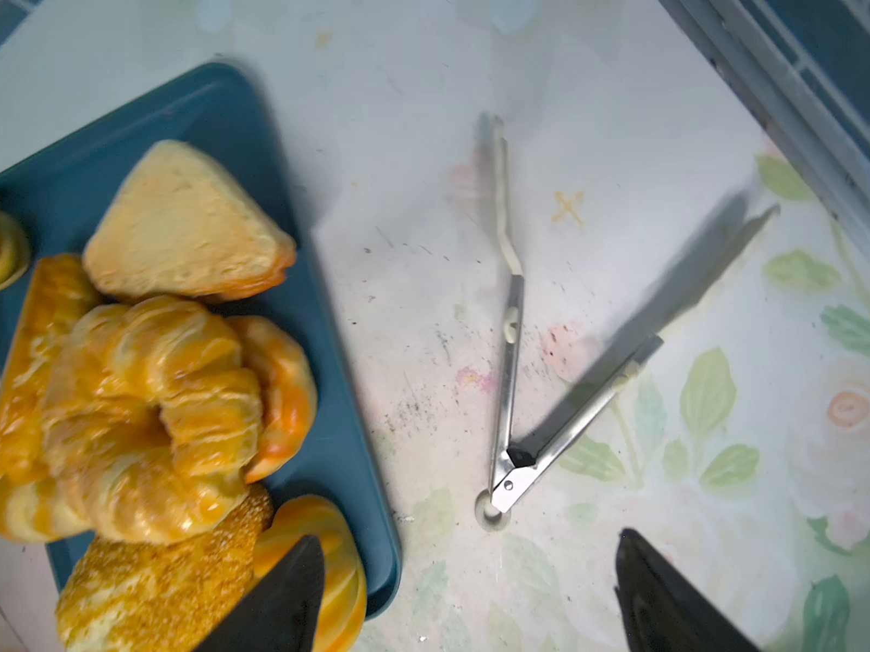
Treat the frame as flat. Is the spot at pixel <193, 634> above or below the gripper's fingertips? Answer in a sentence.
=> The spot at pixel <193, 634> appears below the gripper's fingertips in the frame.
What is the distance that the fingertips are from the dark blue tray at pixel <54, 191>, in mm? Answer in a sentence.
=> The separation between the fingertips and the dark blue tray at pixel <54, 191> measures 412 mm.
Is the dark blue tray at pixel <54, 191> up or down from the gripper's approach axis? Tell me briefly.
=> The gripper should go up.
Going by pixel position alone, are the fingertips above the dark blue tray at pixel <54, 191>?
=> No.
